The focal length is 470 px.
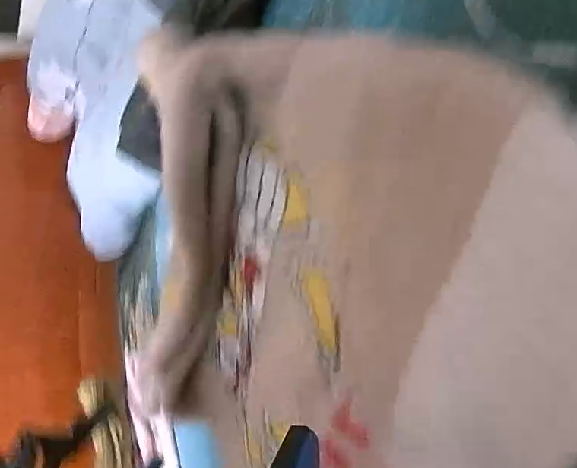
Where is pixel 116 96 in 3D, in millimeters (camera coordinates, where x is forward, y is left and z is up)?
(656, 268, 212)

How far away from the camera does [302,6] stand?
298mm

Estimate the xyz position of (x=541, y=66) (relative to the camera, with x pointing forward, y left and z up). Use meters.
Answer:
(0.127, -0.076, 0.058)

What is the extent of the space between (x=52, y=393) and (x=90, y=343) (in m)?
0.161

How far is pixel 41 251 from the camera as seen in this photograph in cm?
111.5

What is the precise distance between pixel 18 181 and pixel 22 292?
0.315 m

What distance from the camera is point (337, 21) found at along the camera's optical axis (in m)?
0.253

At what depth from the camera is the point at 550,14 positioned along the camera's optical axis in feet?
0.408

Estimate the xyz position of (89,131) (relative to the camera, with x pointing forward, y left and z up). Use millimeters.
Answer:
(722, 340, 179)

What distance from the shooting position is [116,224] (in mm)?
871

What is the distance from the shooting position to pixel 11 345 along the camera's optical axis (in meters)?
0.978

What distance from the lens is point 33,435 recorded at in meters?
0.299

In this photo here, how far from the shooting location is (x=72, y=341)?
105.8 centimetres

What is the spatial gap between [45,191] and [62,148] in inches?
5.85

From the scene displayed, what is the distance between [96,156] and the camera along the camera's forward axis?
75.7 cm
